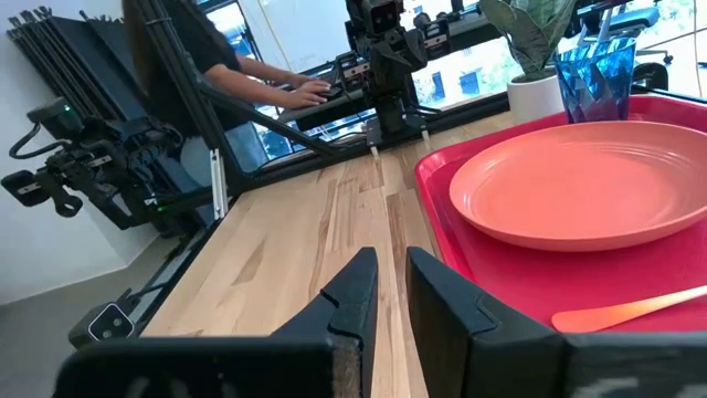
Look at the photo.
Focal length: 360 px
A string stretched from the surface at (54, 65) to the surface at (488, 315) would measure 315.0 cm.
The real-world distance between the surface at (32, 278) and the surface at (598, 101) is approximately 360.7 cm.
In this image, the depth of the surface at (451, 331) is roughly 6.9 cm.
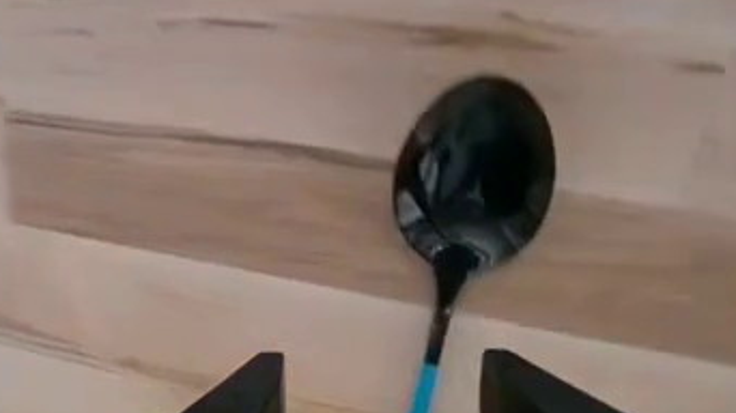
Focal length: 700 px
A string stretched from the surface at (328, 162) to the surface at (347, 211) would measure 1.6 cm.
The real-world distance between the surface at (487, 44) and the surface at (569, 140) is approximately 3.5 cm.
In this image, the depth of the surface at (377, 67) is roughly 19.7 cm.
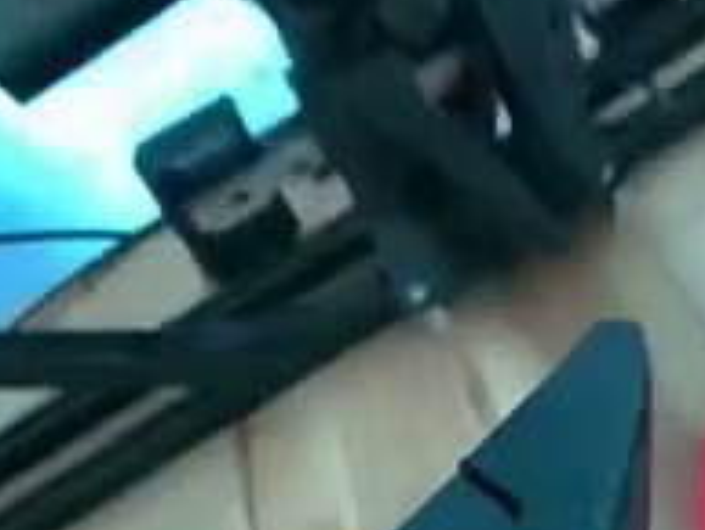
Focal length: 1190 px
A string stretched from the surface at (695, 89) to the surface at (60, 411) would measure 37.2 cm.
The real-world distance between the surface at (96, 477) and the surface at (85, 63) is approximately 36.1 cm.
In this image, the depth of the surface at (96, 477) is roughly 64.0 cm.
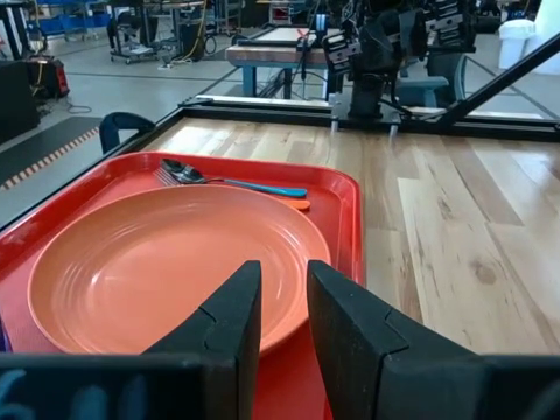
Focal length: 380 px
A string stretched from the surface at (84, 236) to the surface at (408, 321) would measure 34.7 cm.
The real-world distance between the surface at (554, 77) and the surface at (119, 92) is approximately 481.2 cm.
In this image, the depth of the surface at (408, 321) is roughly 7.2 cm.
